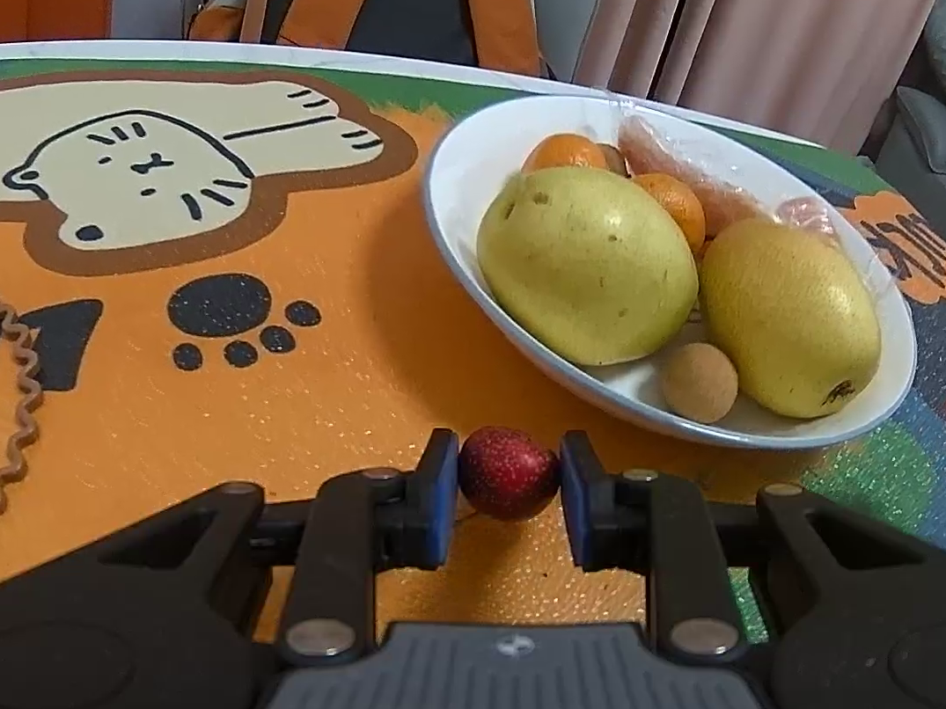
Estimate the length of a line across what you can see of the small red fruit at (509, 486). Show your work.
Physical size ~ 2.1 cm
Endpoints: (509, 428), (509, 520)
Apparent size = 520 - 428 = 92 px
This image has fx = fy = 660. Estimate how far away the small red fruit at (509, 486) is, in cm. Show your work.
Distance = focal length * physical size / apparent size = 660 * 2.1 / 92 = 15.1 cm
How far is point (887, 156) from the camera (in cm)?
180.5
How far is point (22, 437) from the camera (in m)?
0.149
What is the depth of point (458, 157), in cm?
24.9
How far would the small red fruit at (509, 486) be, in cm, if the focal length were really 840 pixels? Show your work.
Distance = focal length * physical size / apparent size = 840 * 2.1 / 92 = 19.2 cm
